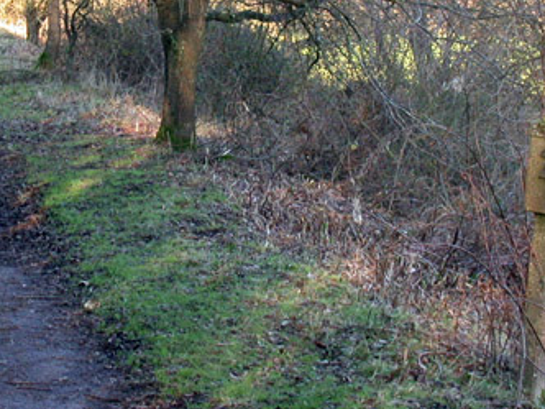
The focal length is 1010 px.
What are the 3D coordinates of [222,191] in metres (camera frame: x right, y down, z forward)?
(-0.58, -0.15, 11.73)

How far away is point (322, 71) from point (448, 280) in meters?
6.97

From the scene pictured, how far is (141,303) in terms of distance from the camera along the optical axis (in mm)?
7973

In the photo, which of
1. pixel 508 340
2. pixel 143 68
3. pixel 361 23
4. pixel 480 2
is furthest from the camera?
pixel 143 68

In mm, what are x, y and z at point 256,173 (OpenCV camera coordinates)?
(-206, -411, 13220)

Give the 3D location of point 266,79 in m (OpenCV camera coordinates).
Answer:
(-0.10, -2.23, 17.92)

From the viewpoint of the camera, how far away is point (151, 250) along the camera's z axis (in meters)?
9.31

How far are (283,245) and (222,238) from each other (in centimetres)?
59

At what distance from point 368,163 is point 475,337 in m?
7.33

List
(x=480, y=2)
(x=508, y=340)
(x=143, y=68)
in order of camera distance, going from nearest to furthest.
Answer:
1. (x=508, y=340)
2. (x=480, y=2)
3. (x=143, y=68)

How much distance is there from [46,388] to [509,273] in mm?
3447

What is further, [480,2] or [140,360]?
[480,2]

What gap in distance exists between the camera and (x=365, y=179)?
14.1 meters

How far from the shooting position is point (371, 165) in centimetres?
1400

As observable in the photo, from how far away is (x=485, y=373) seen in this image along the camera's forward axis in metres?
6.19

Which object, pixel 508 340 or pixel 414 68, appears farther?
pixel 414 68

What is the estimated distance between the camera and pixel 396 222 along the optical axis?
12.2 m

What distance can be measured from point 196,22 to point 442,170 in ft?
12.9

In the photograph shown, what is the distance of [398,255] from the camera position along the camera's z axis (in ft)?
31.0

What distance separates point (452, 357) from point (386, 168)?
803 cm

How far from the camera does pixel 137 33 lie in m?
20.8

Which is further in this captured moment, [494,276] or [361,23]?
[361,23]

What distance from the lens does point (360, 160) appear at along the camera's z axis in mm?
14448
